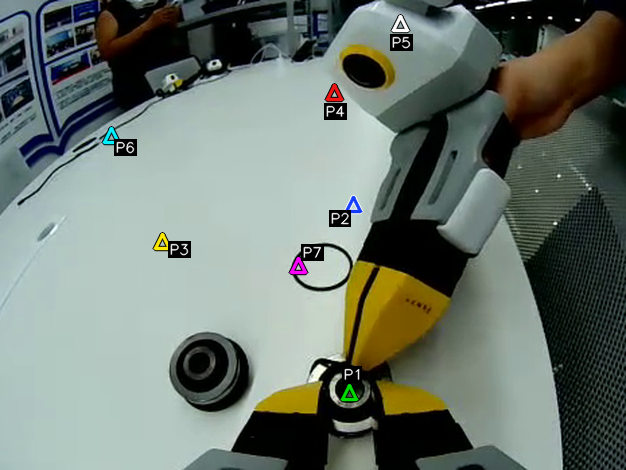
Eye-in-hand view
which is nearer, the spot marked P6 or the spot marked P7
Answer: the spot marked P7
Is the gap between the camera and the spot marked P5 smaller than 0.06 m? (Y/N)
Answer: N
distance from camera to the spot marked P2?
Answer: 0.254 m
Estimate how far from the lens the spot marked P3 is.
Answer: 0.242 m
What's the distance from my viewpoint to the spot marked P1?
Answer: 0.125 m
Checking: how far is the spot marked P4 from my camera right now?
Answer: 0.593 m
